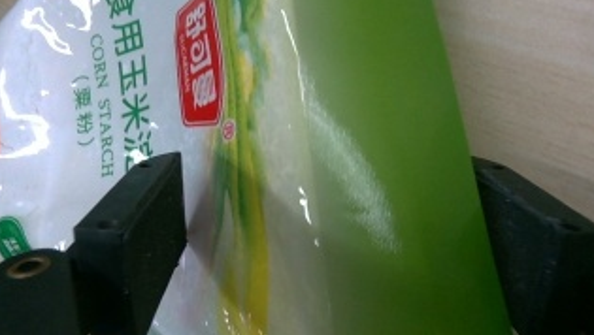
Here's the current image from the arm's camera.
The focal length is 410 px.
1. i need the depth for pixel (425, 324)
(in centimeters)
~7.5 cm
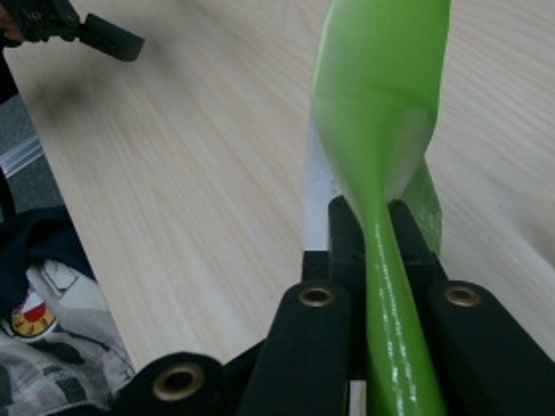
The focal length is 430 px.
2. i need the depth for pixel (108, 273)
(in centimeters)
~32.3 cm
